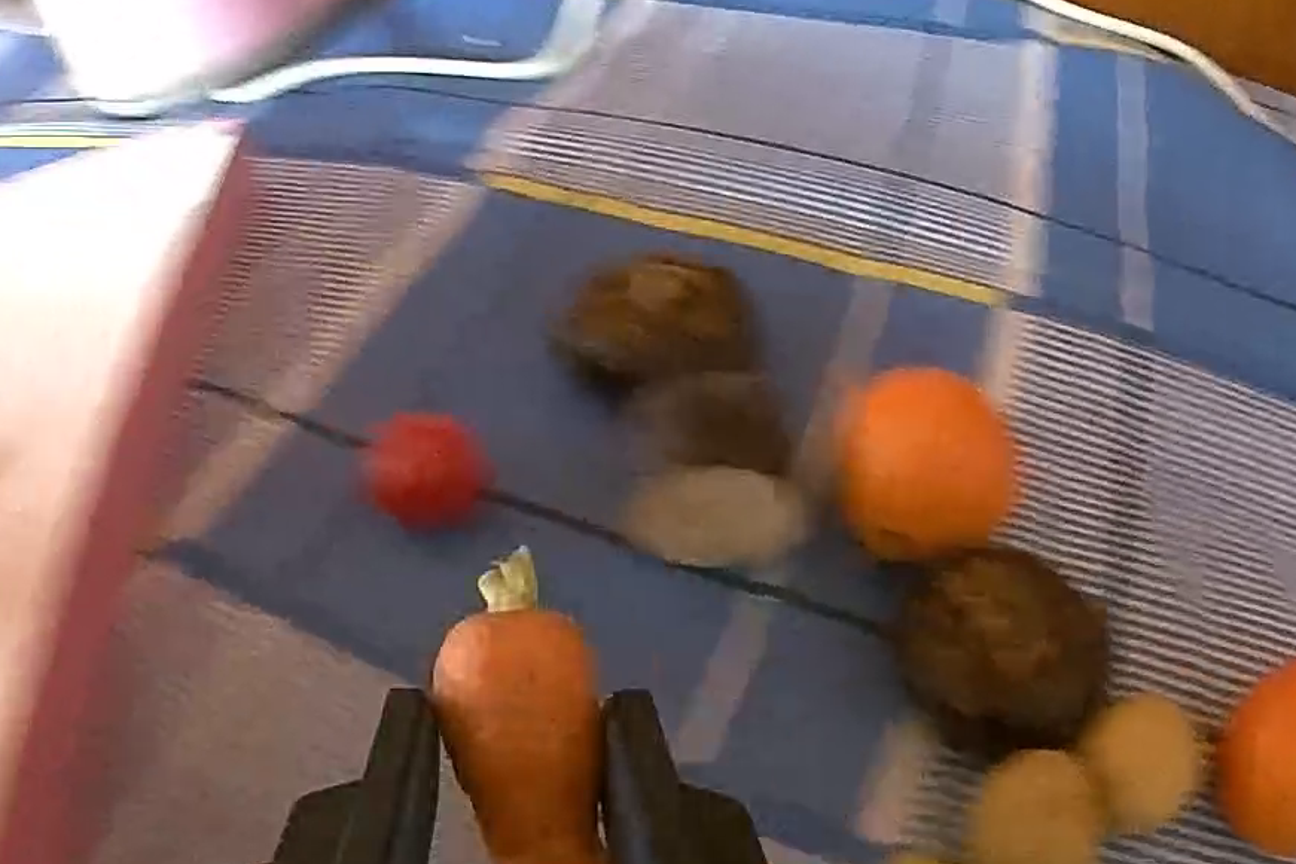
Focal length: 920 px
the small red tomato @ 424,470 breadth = 27 millimetres
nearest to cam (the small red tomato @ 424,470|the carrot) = the carrot
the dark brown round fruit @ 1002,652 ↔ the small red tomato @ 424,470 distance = 122 millimetres
